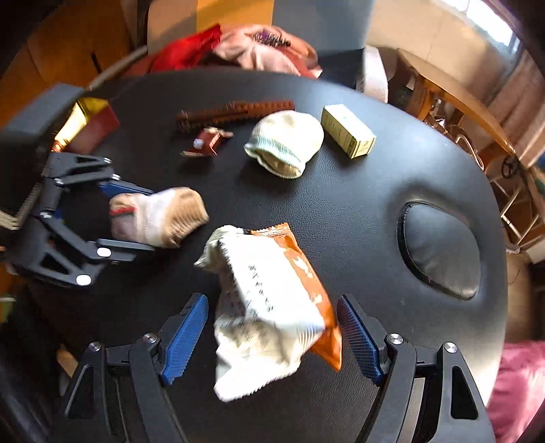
**Work out how far the surface at <136, 93> is from the surface at <308, 125>.
1. 0.229 meters
2. 0.792 meters
3. 0.426 meters
4. 1.472 meters**
3

**Work out how far the surface at <425, 107> is from the surface at <188, 269>.
1. 0.464 meters
2. 0.824 meters**
2

**Work out how far the surface at <353, 388> is from the surface at <331, 95>.
1. 0.716 meters
2. 0.402 meters**
2

**I want the one farther from the camera, the surface at <353, 388> or the surface at <331, 95>.
1. the surface at <331, 95>
2. the surface at <353, 388>**
1

**Which sits further from the lens, the surface at <308, 125> or the surface at <425, 107>?
1. the surface at <308, 125>
2. the surface at <425, 107>**
2

